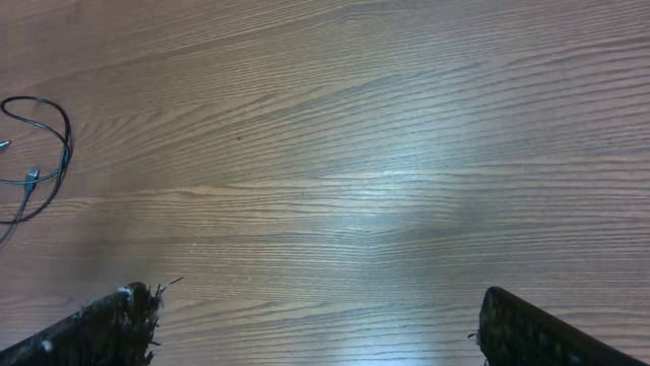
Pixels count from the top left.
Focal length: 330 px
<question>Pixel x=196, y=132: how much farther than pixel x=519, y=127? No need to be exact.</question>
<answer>4 in</answer>
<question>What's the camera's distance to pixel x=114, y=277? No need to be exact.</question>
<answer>20 in</answer>
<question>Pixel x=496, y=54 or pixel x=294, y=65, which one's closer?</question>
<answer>pixel x=496, y=54</answer>
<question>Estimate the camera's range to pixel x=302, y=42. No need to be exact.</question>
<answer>18 in</answer>
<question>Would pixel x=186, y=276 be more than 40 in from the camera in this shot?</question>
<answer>no</answer>
